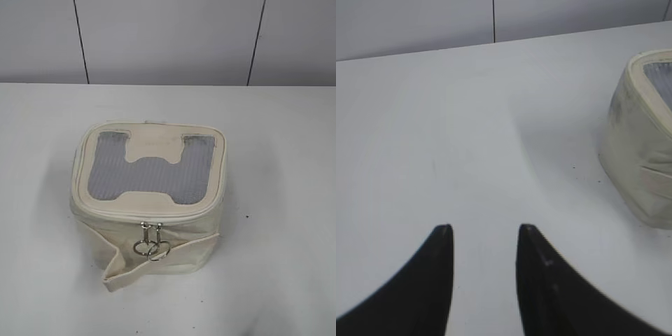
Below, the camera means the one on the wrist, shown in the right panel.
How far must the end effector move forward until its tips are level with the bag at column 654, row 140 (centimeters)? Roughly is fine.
About 21 centimeters, forward only.

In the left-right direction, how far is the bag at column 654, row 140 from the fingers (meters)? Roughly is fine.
My estimate is 0.16 meters to the right.

